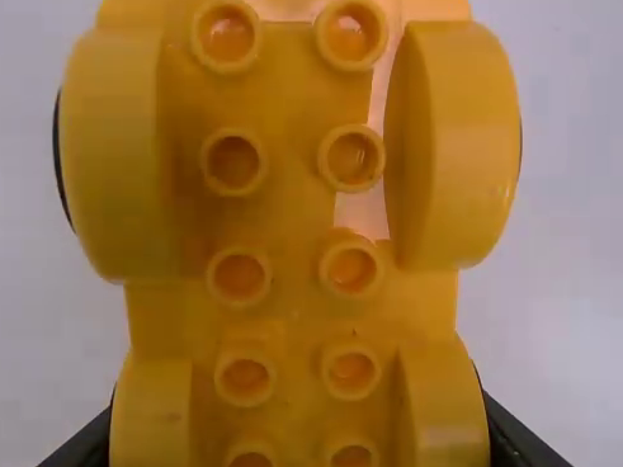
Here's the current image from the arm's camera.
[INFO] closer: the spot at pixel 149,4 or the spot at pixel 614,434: the spot at pixel 149,4
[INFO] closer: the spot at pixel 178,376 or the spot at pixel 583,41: the spot at pixel 178,376
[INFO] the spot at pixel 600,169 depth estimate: 20.0 cm
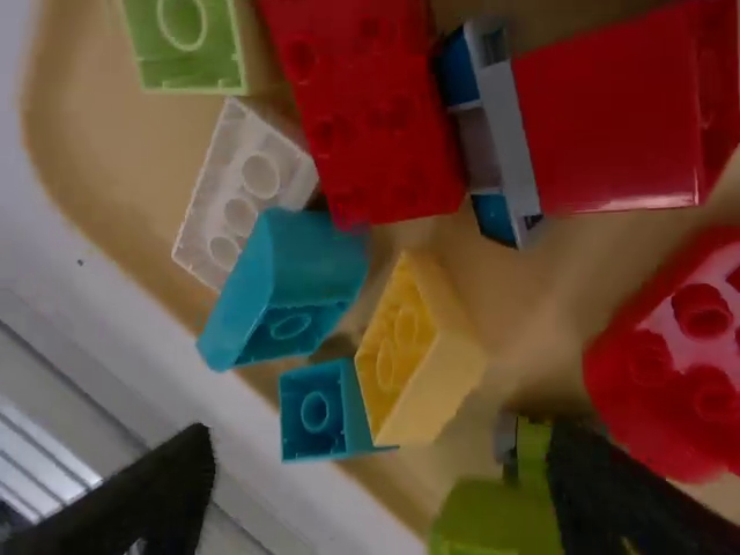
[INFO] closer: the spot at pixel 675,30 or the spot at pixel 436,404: the spot at pixel 675,30
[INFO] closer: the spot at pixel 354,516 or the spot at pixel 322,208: the spot at pixel 322,208
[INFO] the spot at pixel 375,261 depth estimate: 14.7 cm
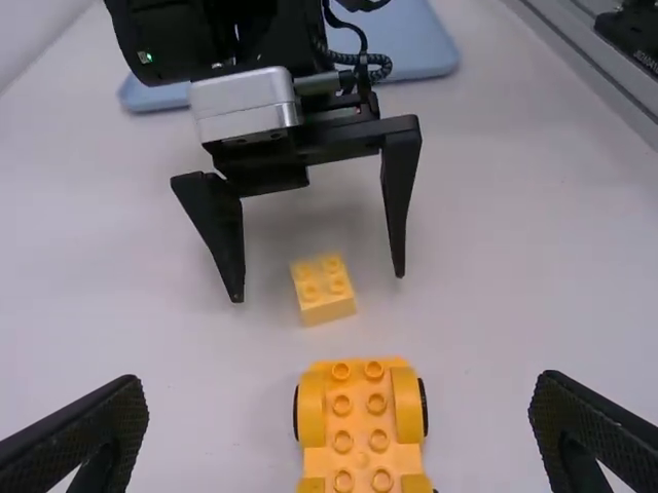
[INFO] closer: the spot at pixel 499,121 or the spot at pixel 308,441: the spot at pixel 308,441
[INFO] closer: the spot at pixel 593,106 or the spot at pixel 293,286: the spot at pixel 293,286
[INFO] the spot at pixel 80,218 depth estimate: 32.8 cm
